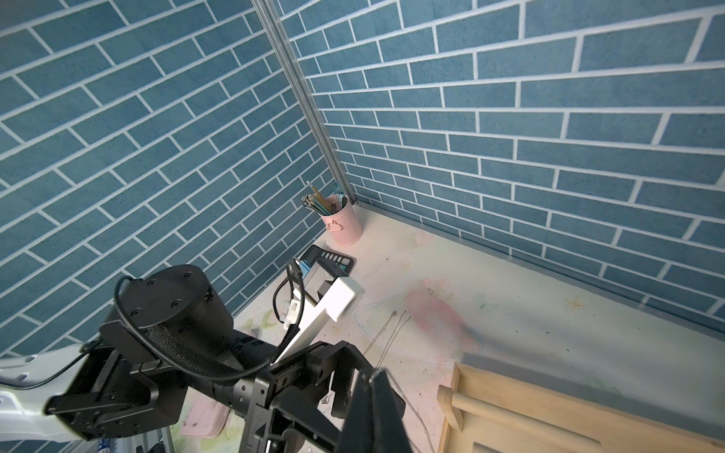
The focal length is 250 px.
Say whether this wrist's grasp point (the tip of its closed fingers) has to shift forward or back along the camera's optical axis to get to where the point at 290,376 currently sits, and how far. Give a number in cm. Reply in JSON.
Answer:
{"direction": "forward", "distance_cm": 11.6}

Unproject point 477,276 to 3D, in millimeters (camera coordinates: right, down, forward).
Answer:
(242, 86, 555)

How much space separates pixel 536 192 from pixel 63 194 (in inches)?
34.03

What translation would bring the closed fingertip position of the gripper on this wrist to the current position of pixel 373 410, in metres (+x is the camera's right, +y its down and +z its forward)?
(0.001, -0.004, -0.022)

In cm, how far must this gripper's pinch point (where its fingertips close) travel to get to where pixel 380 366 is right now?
42.3

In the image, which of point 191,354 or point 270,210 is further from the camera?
point 270,210

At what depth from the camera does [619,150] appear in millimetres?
327

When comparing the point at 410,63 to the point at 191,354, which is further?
the point at 410,63

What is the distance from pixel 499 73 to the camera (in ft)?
1.198

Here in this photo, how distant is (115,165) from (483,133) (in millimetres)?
712

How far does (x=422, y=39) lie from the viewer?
409mm

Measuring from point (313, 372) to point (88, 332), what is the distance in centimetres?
66.5

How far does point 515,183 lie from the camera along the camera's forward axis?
46.1 centimetres

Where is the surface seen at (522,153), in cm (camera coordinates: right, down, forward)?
(25.5, -12.4, 41.5)

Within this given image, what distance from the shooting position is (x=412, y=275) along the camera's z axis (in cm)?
61.3

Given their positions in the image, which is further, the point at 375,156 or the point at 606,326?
the point at 375,156

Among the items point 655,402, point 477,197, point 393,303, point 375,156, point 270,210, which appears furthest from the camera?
point 270,210

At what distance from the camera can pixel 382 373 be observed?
3.50 inches

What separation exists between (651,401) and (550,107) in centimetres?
40.1

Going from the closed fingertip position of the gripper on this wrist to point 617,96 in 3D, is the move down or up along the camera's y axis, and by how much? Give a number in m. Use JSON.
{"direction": "up", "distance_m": 0.202}

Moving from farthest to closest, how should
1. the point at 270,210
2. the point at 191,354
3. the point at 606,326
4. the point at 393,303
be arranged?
the point at 270,210 > the point at 393,303 > the point at 606,326 > the point at 191,354

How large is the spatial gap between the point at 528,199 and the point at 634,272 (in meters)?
0.191

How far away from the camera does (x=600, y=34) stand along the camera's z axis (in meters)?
0.276

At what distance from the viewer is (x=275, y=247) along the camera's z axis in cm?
81.6

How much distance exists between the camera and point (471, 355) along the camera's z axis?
45.7cm

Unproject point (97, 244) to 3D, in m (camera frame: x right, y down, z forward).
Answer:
(-0.559, 0.019, 0.528)

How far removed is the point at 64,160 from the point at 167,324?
0.522 m
